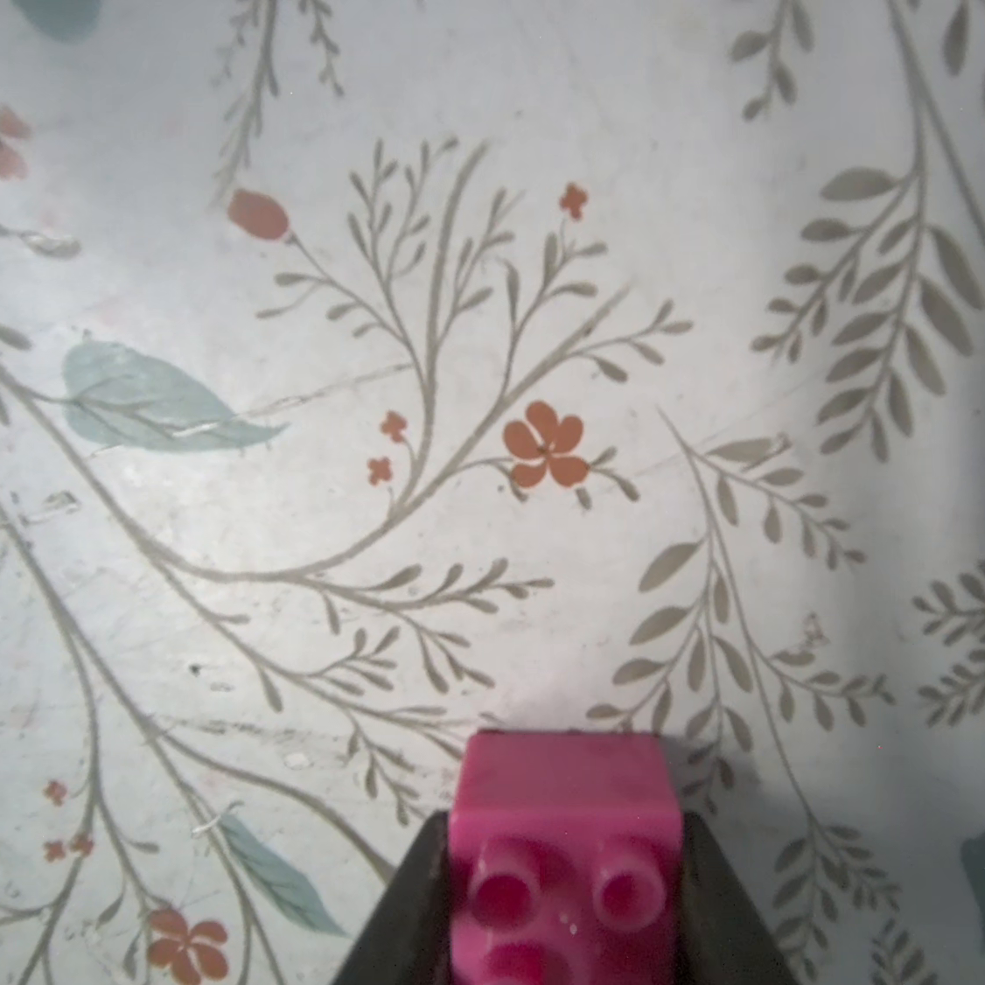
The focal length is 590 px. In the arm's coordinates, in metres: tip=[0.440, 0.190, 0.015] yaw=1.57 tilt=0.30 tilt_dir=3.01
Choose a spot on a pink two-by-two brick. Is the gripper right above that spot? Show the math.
Pink two-by-two brick: pixel (566, 871)
Spot straight below the gripper: (573, 850)
Error right in the picture: about -0.001 m
Error up in the picture: about 0.007 m (measured parallel to the ground, though from here the point appears below the landing spot)
Picture right, in the arm's axes = (cos(yaw), sin(yaw)) = (cos(1.57), sin(1.57)) = (0.001, 1.000)
Picture up, in the arm's axes = (-sin(yaw), cos(yaw)) = (-1.000, 0.001)
Move = error right * picture right + error up * picture up = -0.001 * (0.001, 1.000) + 0.007 * (-1.000, 0.001) = (-0.007, -0.001) m
Target = tip + move = (0.440, 0.190) + (-0.007, -0.001) = (0.433, 0.189) m
Distance to move = sqrt((-0.007)^2 + (-0.001)^2) = 0.007 m
Lined up (within 0.02 m)? 0.007 < 0.02, so yes
